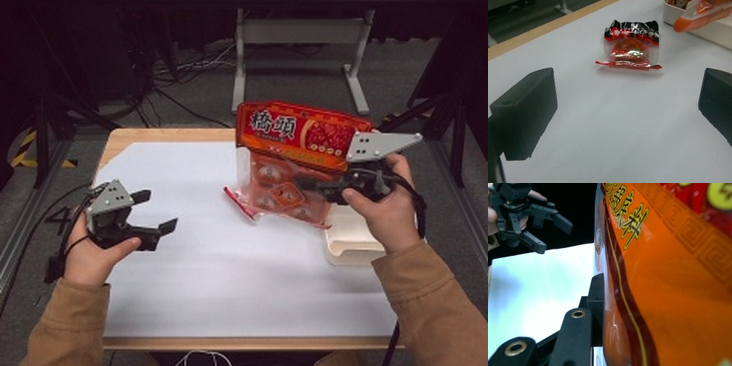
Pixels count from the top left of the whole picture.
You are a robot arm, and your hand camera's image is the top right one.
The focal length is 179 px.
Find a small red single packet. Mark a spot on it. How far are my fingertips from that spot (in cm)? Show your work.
Where the fingertips would meet: pixel (624, 77), depth ≈ 10.8 cm
Small red single packet: pixel (630, 47), depth ≈ 33.7 cm
Ahead = object depth - fingertip depth = 33.7 - 10.8 = 22.9 cm
Right of the fingertips ≈ 2.1 cm
Down from the fingertips ≈ -6.5 cm
Total distance = sqrt(ahead^2 + right^2 + down^2) = sqrt(22.9^2 + 2.1^2 + (-6.5)^2) = 23.9 cm
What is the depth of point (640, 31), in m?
0.392
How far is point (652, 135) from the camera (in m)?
0.242
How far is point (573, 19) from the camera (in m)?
0.474
